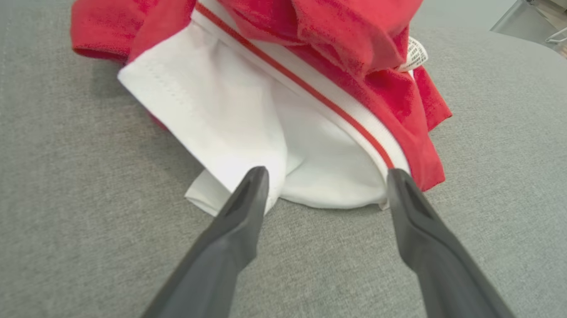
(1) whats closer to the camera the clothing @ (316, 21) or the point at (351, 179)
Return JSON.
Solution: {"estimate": "clothing @ (316, 21)"}
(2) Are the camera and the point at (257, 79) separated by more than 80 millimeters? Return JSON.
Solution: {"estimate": true}
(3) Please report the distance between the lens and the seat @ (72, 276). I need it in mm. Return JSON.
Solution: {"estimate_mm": 142}
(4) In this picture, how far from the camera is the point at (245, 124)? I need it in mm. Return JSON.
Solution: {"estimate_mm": 146}
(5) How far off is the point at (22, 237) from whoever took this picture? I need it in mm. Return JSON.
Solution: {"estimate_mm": 151}
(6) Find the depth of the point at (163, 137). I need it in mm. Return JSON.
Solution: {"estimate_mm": 180}
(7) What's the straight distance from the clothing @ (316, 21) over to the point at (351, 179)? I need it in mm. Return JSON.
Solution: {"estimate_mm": 87}
